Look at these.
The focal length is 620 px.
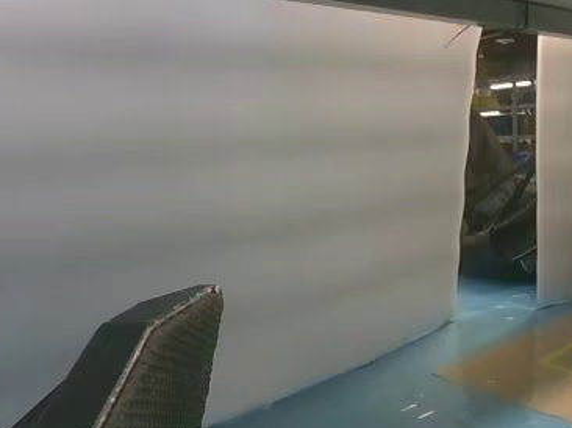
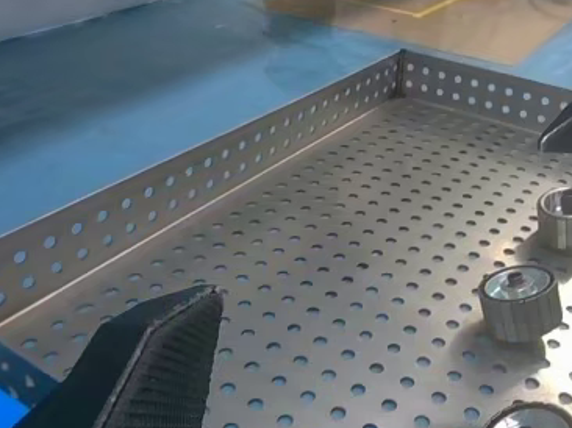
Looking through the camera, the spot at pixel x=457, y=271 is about 31.4 centimetres away.
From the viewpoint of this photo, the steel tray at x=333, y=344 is 27.0 centimetres away.
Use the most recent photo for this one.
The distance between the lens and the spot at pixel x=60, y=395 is 7.1 centimetres.
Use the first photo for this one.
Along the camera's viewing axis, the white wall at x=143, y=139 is 54.2 centimetres out.
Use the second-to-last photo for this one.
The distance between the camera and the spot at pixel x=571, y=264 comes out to 95.0 centimetres.
